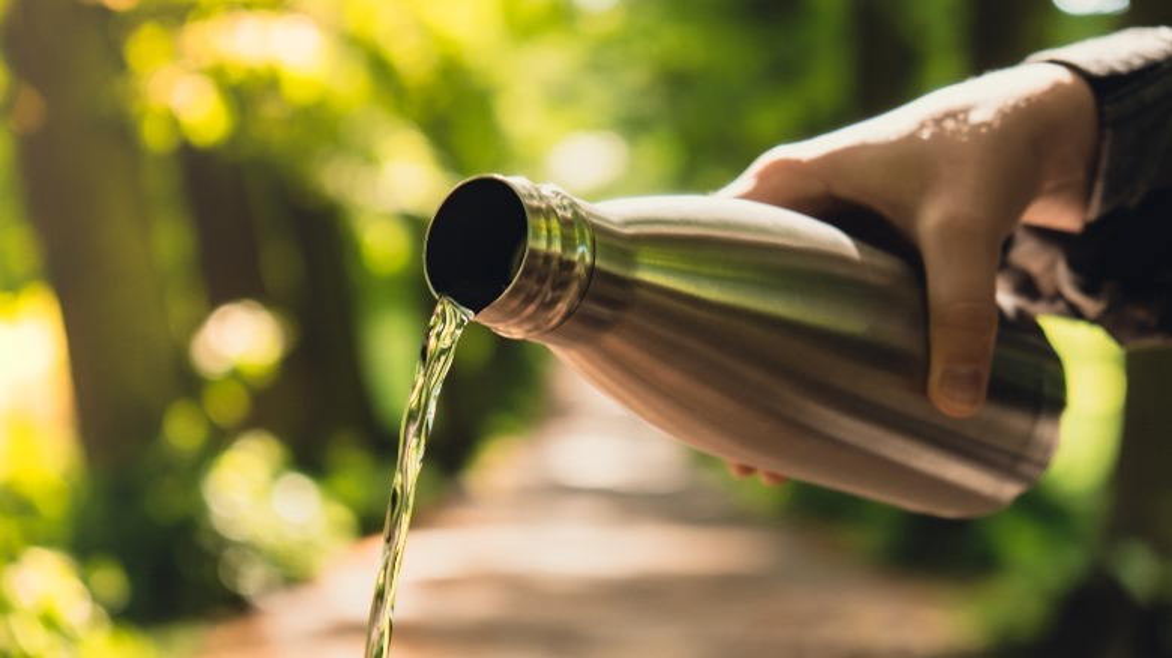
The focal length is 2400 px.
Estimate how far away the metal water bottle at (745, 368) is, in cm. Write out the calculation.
Edges: (428, 228), (1058, 440)
Real span ≈ 20.2 cm
Span in pixels = √((1058 - 428)² + (440 - 228)²) = 665 px
Distance = focal length × real span / span in pixels = 2400 × 20.2 / 665 = 72.9 cm
